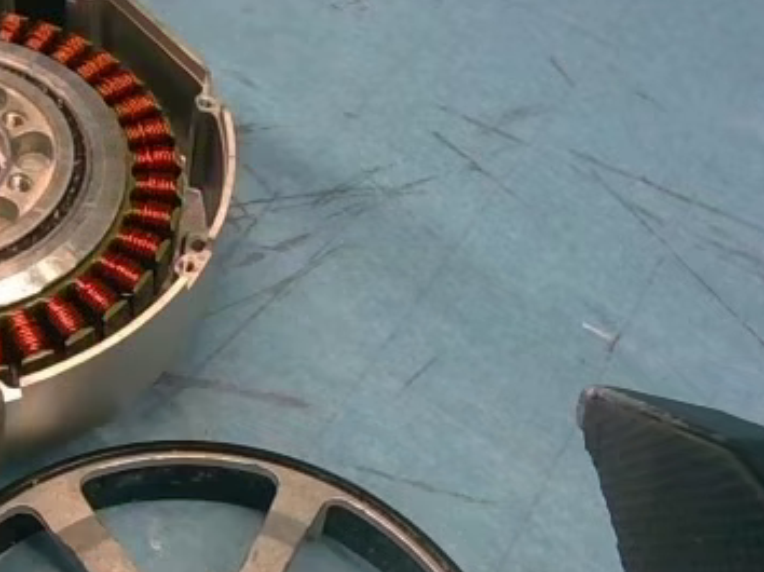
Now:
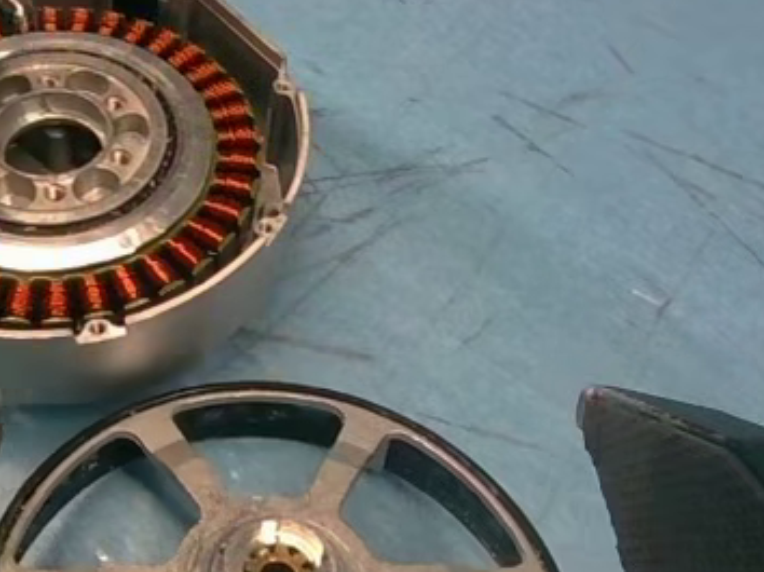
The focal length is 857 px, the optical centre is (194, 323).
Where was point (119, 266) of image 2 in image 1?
[17, 312]
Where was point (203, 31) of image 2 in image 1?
[118, 38]
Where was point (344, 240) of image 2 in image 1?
[276, 270]
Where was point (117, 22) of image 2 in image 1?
[18, 26]
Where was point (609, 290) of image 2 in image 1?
[559, 323]
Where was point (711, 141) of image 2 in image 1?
[657, 161]
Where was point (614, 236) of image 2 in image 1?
[562, 264]
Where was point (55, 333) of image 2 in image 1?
out of view
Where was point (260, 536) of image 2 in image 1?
out of view
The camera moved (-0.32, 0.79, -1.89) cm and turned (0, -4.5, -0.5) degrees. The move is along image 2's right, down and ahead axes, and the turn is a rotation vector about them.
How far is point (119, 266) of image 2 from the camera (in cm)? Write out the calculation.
In image 1: (17, 312)
Lens distortion: small
Corrected for the turn = (17, 312) rotated by (0, 4.5, 0.5) degrees = (86, 311)
Parallax in y = 311 − 266 = 45 px
Pixels from centre = 311 − 323 = -12 px
Depth = (focal length × move down − pixels from centre × move ahead) ÷ parallax = (857 × 0.79 − (-12) × (-1.89)) ÷ 45 = (677.03 − 22.68) ÷ 45 = 654.35 ÷ 45 = 14.5 cm
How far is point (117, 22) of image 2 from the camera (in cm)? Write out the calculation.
In image 1: (18, 26)
Lens distortion: small
Corrected for the turn = (18, 26) rotated by (0, 4.5, 0.5) degrees = (90, 29)
Parallax in x = 90 − 117 = -27 px
Pixels from centre = 90 − 194 = -104 px
Depth = (focal length × move right − pixels from centre × move ahead) ÷ parallax = (857 × (-0.32) − (-104) × (-1.89)) ÷ (-27) = (-274.24 − 196.56) ÷ (-27) = -470.8 ÷ (-27) = 17.4 cm
